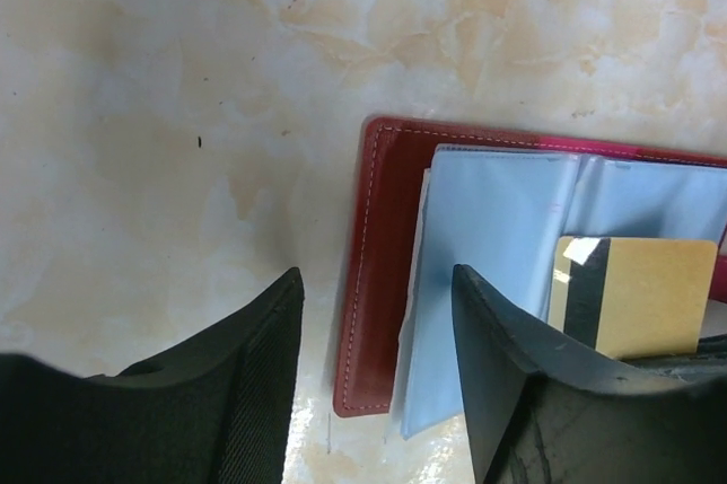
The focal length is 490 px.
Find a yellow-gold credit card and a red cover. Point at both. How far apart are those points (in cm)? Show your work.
Yellow-gold credit card: pixel (630, 281), depth ~ 17.3 cm
Red cover: pixel (401, 140), depth ~ 15.0 cm
Difference across the image ~ 9.5 cm
Depth difference = 17.3 - 15.0 = 2.3 cm
Straight-line distance = sqrt(difference across the image**2 + depth difference**2) = sqrt(9.5**2 + 2.3**2) = 9.8 cm
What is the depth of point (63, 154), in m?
0.123
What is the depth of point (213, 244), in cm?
14.4
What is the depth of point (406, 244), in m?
0.163
